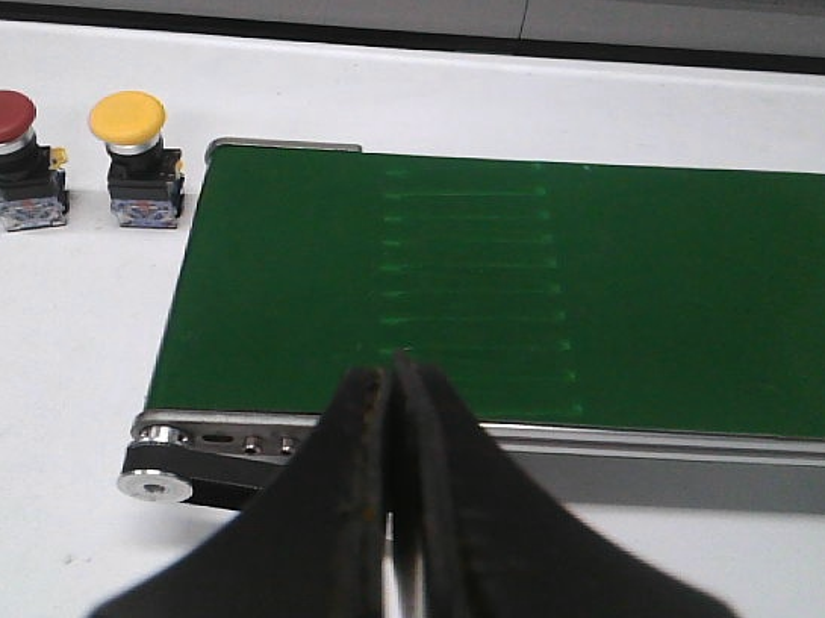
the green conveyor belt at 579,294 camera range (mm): 334
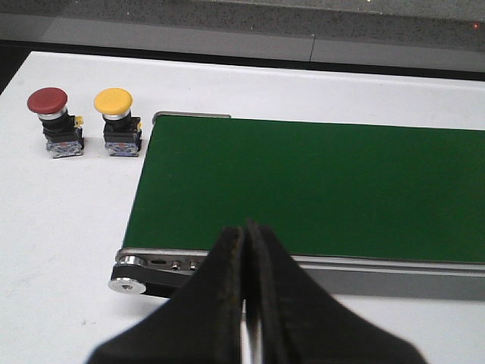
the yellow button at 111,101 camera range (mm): 382
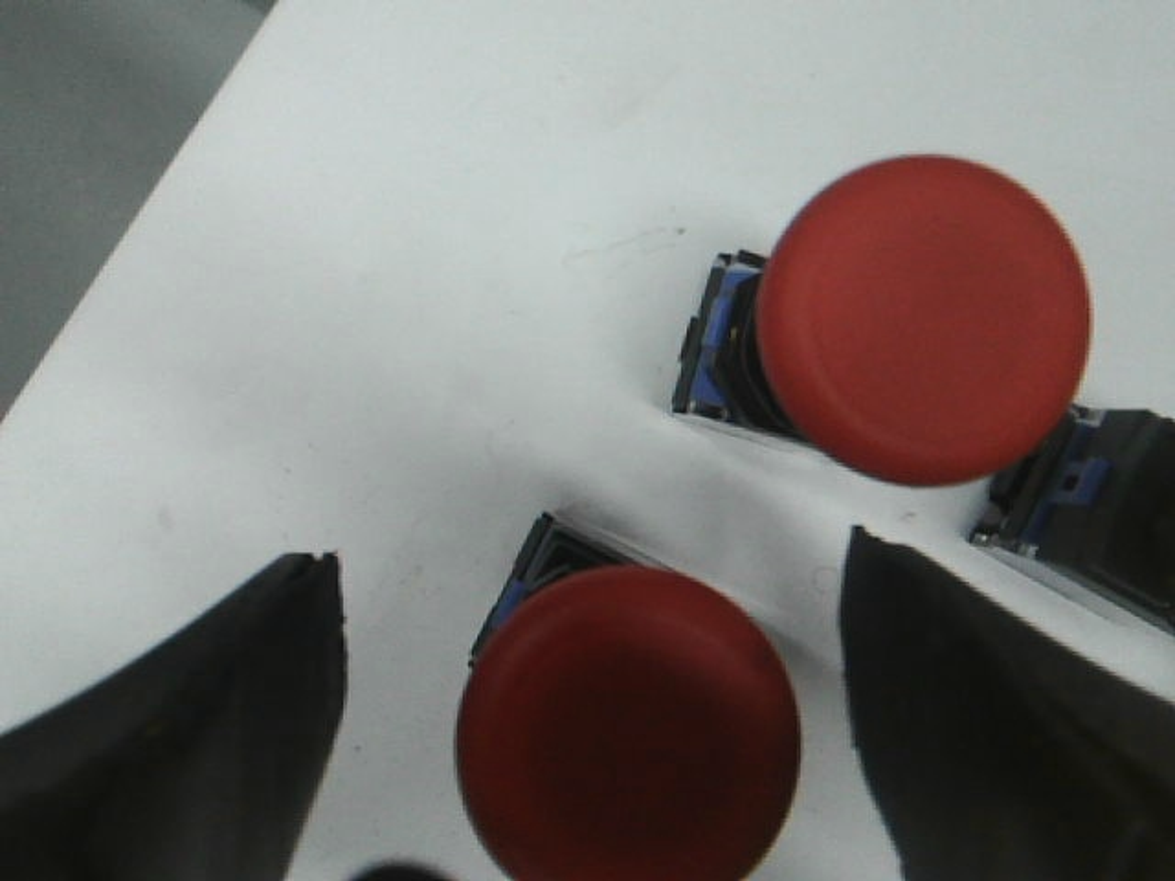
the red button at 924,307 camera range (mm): 103
